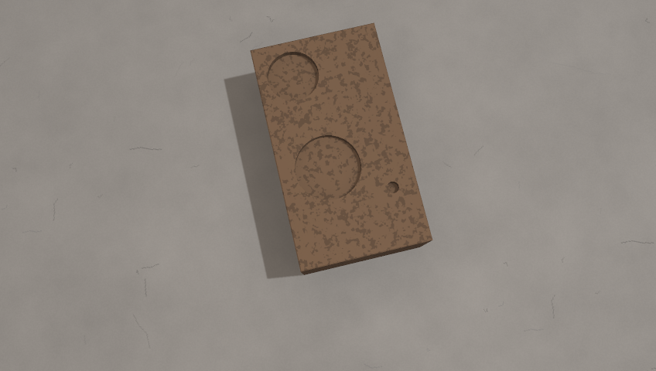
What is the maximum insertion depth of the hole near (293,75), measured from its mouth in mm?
4
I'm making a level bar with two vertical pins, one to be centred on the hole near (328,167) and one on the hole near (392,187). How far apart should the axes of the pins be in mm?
34
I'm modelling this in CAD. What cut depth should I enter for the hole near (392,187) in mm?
4
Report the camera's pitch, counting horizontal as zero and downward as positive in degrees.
80
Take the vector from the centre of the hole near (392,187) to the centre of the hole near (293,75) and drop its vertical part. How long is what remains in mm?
76
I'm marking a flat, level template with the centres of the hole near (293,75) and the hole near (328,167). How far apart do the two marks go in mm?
51
